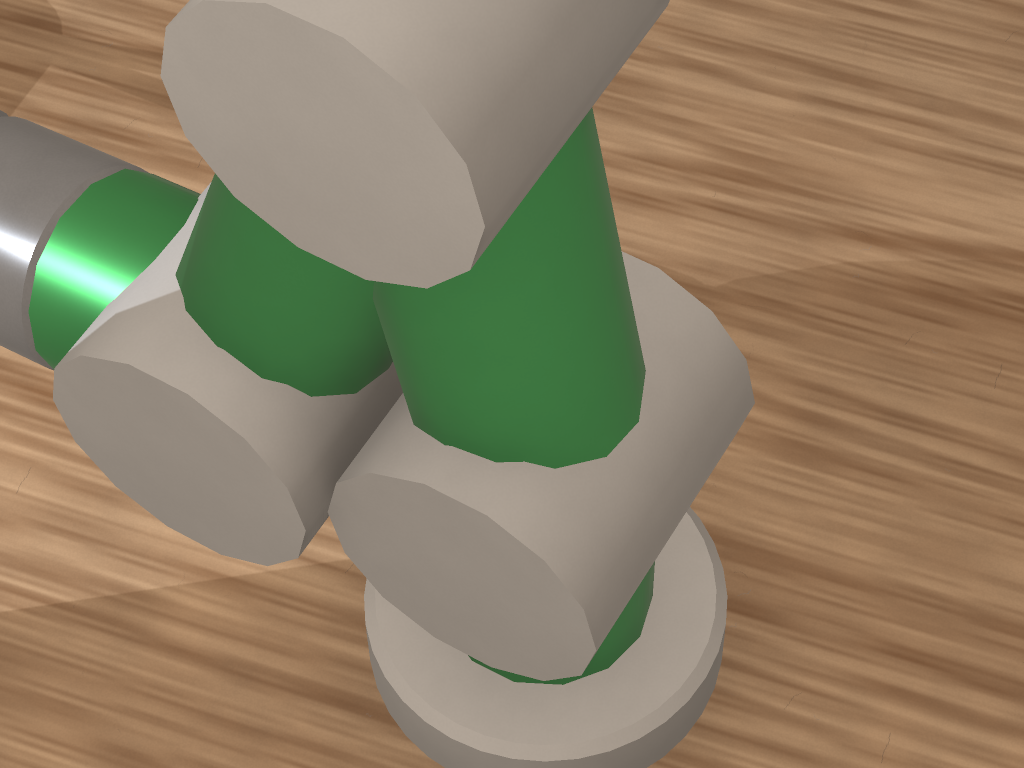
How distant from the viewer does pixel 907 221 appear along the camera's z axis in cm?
98.4

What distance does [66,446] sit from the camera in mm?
929

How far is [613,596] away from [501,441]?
0.207 feet

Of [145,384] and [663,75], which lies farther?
[663,75]

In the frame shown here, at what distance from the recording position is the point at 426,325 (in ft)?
2.240

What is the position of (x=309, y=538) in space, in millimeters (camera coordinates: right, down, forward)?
(-64, 49, 773)

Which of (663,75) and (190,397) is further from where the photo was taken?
(663,75)

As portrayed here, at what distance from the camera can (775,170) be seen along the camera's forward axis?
1000mm

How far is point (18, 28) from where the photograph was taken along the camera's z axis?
105.1cm

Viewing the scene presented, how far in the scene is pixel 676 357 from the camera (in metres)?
0.755

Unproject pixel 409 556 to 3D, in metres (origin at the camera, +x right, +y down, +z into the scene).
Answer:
(-0.032, 0.053, 0.761)

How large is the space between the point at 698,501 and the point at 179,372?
0.249m

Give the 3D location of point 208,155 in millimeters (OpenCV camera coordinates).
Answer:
(-80, -60, 644)

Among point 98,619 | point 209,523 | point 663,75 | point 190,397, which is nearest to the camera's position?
point 190,397

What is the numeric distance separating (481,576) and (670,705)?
114 mm

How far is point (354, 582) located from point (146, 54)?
0.276 m

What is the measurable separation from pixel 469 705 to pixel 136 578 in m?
0.146

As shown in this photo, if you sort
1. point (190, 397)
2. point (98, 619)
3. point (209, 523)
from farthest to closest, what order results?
point (98, 619) > point (209, 523) > point (190, 397)

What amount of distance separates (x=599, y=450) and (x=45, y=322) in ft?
0.632

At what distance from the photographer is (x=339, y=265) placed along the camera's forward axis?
25.61 inches

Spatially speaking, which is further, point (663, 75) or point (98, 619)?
point (663, 75)

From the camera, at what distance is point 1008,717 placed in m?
0.859

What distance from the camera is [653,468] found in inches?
29.37
